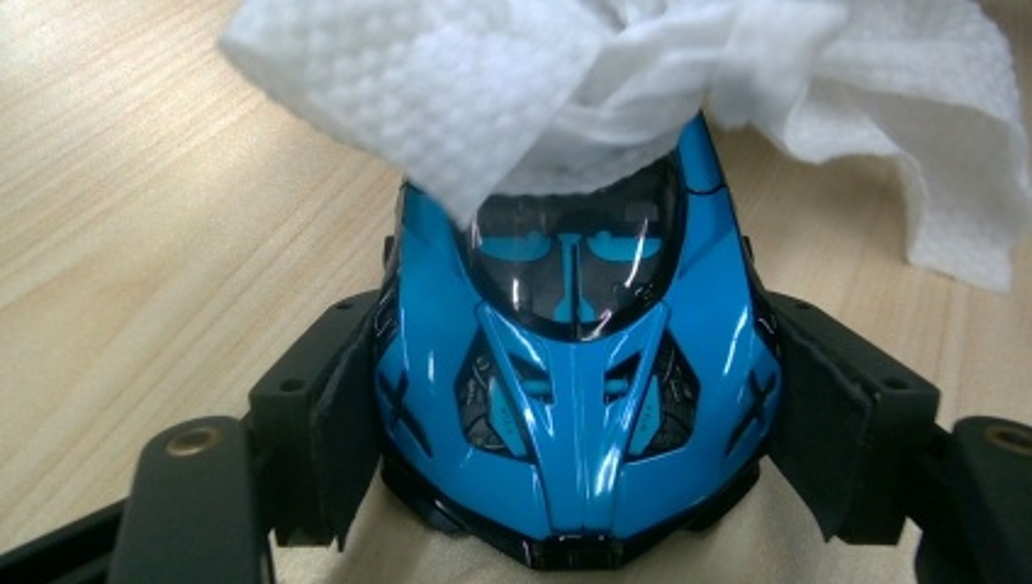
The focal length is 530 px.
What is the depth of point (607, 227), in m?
0.093
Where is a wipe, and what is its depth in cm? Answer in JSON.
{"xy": [509, 96], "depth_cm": 6.9}
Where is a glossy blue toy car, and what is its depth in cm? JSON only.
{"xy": [578, 371], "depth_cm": 8.4}
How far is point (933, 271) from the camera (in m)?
0.122
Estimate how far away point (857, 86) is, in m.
0.107
